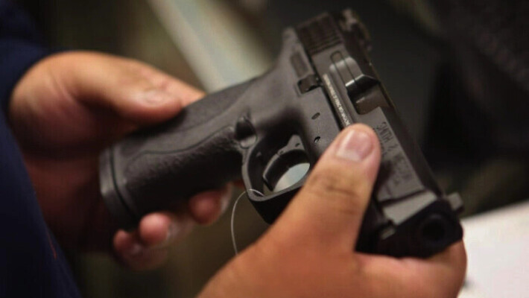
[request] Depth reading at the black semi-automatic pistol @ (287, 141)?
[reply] Maybe 336 mm.
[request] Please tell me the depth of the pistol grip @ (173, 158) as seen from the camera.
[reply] Roughly 353 mm.
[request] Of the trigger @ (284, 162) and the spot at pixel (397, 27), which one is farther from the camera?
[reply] The spot at pixel (397, 27) lies farther out.
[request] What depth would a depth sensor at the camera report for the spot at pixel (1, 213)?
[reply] Maybe 294 mm.
